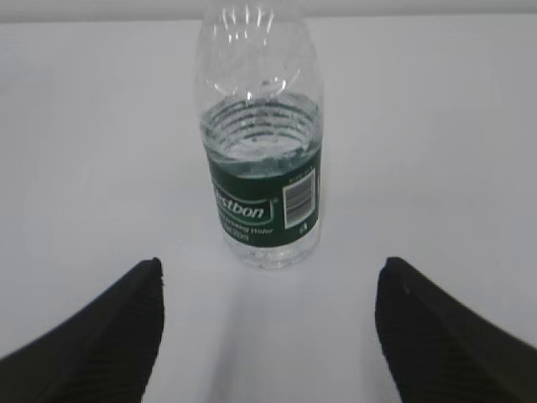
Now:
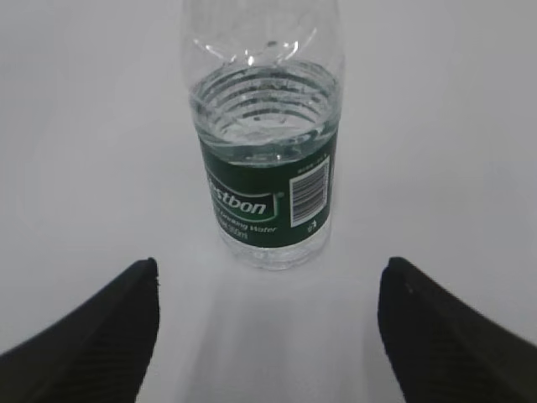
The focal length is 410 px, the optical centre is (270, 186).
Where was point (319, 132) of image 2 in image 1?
[305, 149]
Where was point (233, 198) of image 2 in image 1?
[236, 205]
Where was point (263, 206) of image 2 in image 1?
[261, 210]
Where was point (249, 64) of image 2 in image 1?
[248, 98]
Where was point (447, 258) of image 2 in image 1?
[421, 254]
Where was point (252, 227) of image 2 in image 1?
[252, 230]
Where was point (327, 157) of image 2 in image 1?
[313, 169]
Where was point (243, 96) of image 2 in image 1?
[243, 122]
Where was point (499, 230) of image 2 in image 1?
[466, 229]
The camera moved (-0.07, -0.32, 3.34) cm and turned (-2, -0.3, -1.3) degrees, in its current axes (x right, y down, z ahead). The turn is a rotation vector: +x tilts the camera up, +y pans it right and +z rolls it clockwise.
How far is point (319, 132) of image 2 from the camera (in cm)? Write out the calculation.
In image 1: (305, 149)
Lens distortion: small
Without the rotation = (305, 149) rotated by (2, 0.3, 1.3) degrees = (308, 135)
Parallax in x = 308 − 319 = -11 px
Pixels from centre = 308 − 270 = 38 px
Depth = (focal length × move right − pixels from centre × move ahead) ÷ parallax = (410 × (-0.07) − 38 × 3.34) ÷ (-11) = (-28.7 − 126.92) ÷ (-11) = -155.62 ÷ (-11) = 14.1 cm
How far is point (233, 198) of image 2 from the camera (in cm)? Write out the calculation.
In image 1: (236, 205)
Lens distortion: small
Without the rotation = (236, 205) rotated by (2, 0.3, 1.3) degrees = (238, 190)
Parallax in y = 190 − 198 = -8 px, too small to triangulate
Depth by eye ≈ 16.8 cm
